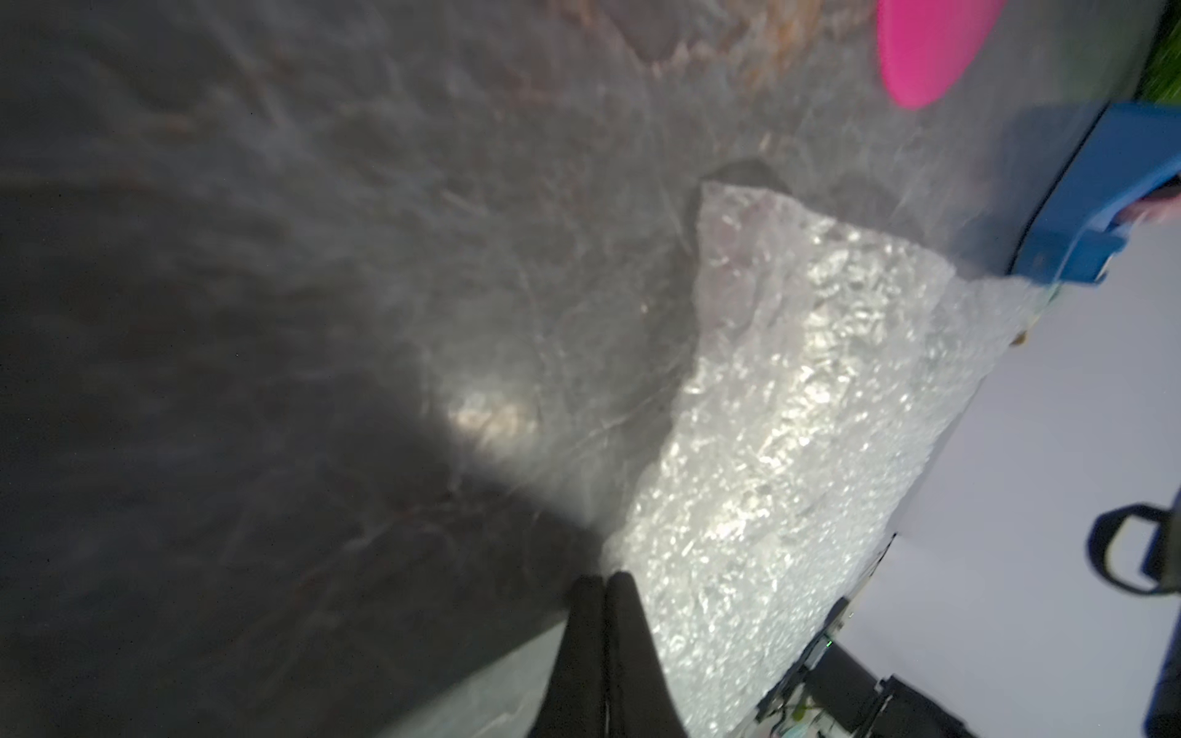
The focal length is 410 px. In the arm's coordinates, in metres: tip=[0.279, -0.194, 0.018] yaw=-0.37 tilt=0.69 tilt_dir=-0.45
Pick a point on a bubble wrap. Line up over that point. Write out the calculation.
Bubble wrap: pixel (772, 555)
Going straight down, the gripper lands at: (591, 594)
Offset right in the image ≈ 0.103 m
Offset up in the image ≈ -0.070 m (measured in the arm's xy plane; from this camera angle, the point appears above the landing spot)
Image right, in the arm's axes = (cos(yaw), sin(yaw)) = (cos(-0.37), sin(-0.37)) = (0.932, -0.362)
Image up, in the arm's axes = (-sin(yaw), cos(yaw)) = (0.362, 0.932)
Move = offset right × image right + offset up × image up = 0.103 × (0.932, -0.362) + (-0.070) × (0.362, 0.932) = (0.071, -0.103) m
Goal = tip + move = (0.279, -0.194) + (0.071, -0.103) = (0.350, -0.297) m
Length of the move = √(0.071² + (-0.103)²) = 0.125 m
Lined up to begin with (within 0.02 m)? 0.125 ≥ 0.02, so no
